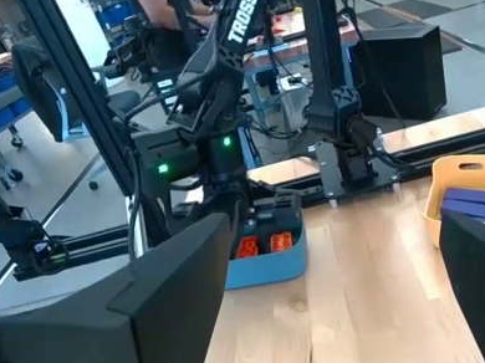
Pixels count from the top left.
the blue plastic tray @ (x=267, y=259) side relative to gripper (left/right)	left
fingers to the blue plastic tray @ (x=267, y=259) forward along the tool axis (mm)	349
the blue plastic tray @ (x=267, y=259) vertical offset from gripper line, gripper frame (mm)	down by 244
